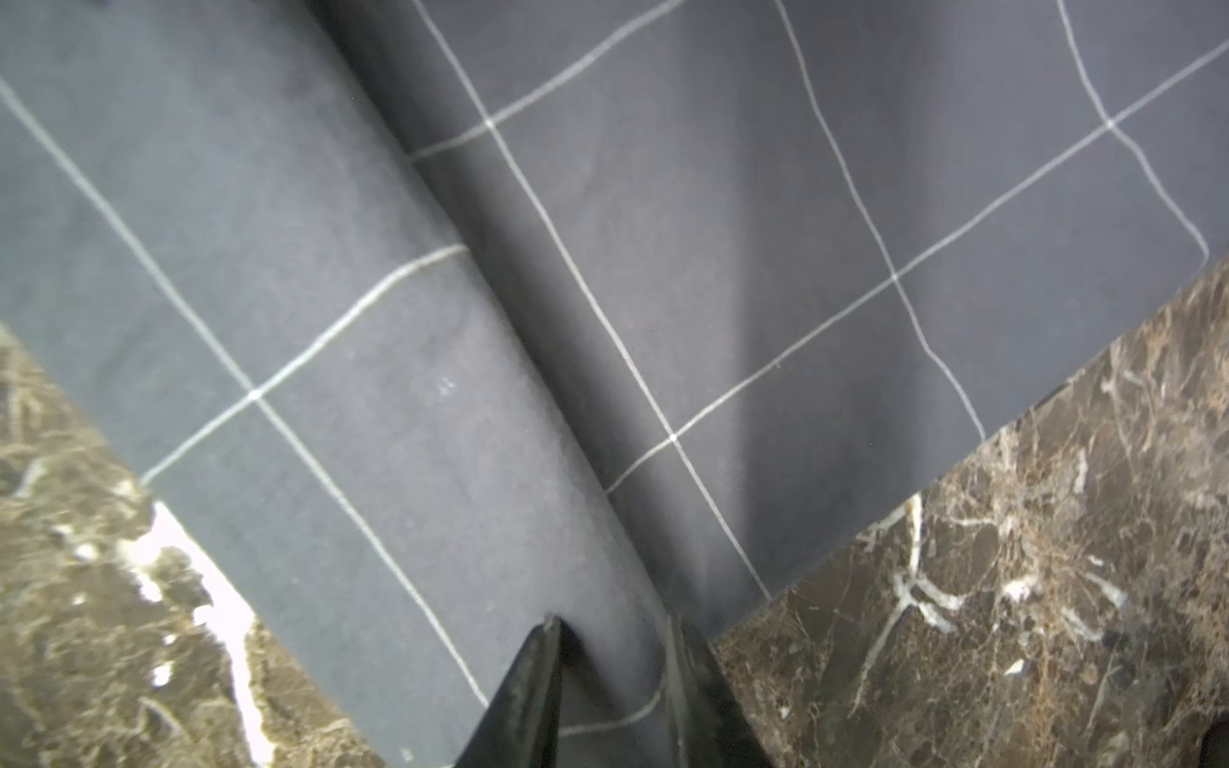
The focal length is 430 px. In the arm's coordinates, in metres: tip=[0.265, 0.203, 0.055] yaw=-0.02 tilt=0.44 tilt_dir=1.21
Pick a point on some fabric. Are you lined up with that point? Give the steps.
Fabric: at (808, 228)
Going straight down, the gripper lands at: (611, 638)
Gap right in the picture ≈ 0.059 m
Gap up in the picture ≈ 0.093 m
Picture right, in the arm's axes = (cos(yaw), sin(yaw)) = (cos(-0.02), sin(-0.02)) = (1.000, -0.020)
Picture up, in the arm's axes = (-sin(yaw), cos(yaw)) = (0.020, 1.000)
Move = gap right · picture right + gap up · picture up = 0.059 · (1.000, -0.020) + 0.093 · (0.020, 1.000) = (0.061, 0.092) m
Target = tip + move = (0.265, 0.203) + (0.061, 0.092) = (0.326, 0.295) m
Length of the move = √(0.061² + 0.092²) = 0.110 m
Lined up (within 0.02 m)? 0.110 ≥ 0.02, so no
